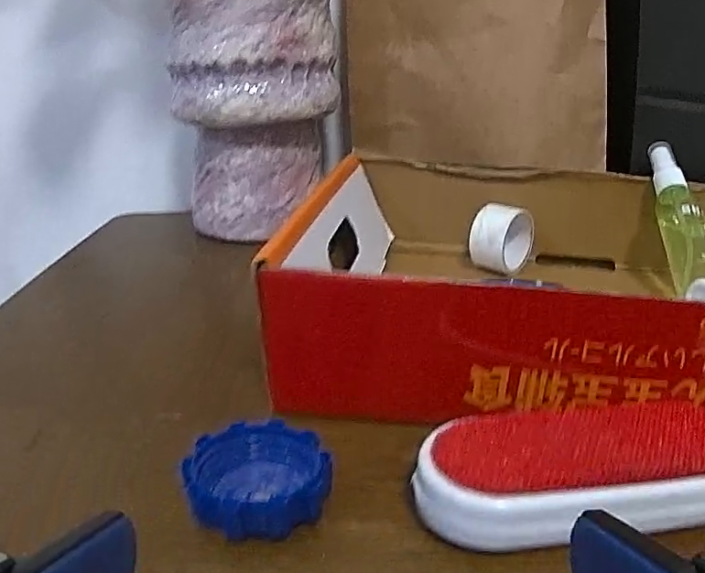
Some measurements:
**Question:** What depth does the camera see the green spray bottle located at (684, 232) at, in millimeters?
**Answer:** Around 394 mm.

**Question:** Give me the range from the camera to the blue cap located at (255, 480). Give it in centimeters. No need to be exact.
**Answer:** Approximately 24 cm.

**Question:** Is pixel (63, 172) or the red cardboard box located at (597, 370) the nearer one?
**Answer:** I'd say the red cardboard box located at (597, 370).

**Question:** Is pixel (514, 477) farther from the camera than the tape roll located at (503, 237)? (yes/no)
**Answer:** No

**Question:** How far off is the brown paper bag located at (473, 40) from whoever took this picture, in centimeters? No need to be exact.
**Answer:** I'd say 50 cm.

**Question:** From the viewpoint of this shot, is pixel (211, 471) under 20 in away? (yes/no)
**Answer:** Yes

